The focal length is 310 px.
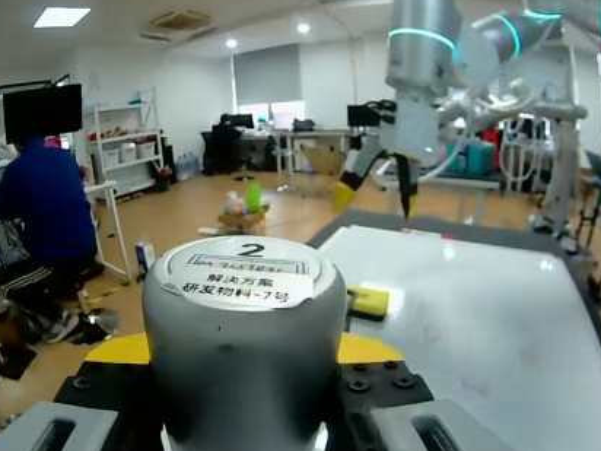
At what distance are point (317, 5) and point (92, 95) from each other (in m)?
3.575

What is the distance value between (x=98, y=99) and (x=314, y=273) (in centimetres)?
510.9

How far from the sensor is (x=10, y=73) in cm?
297.2

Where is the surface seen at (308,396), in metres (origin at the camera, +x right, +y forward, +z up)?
(0.004, 0.073, -0.045)

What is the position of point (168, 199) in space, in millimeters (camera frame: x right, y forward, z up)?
(-1878, 4122, 364)

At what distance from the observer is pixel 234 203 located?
2.765 m

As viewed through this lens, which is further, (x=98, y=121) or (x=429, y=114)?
(x=98, y=121)

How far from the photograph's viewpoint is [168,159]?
4.925 meters

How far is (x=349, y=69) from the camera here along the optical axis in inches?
189.71

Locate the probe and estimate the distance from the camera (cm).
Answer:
(231, 339), 6.1 cm

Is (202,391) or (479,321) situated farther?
(479,321)

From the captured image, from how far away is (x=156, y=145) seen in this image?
459.6 centimetres

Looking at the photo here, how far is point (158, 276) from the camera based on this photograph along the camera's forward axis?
0.071m

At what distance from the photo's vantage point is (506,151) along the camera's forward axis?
380.1 centimetres

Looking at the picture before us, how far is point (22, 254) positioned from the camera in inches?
45.40

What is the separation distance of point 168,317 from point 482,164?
5.758 feet

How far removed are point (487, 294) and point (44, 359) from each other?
6.188 feet

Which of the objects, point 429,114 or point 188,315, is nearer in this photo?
point 188,315
